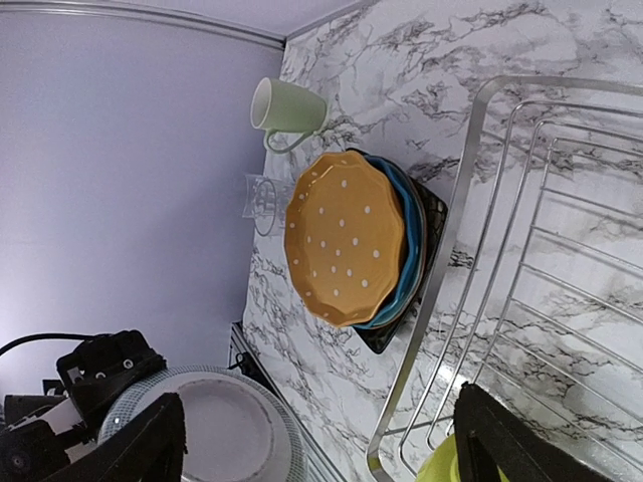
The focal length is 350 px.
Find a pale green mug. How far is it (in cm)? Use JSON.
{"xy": [284, 107], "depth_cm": 48.5}
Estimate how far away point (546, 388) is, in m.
0.223
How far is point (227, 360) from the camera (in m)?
0.929
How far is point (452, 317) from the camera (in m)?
0.317
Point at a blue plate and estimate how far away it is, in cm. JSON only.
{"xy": [389, 311], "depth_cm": 33.1}
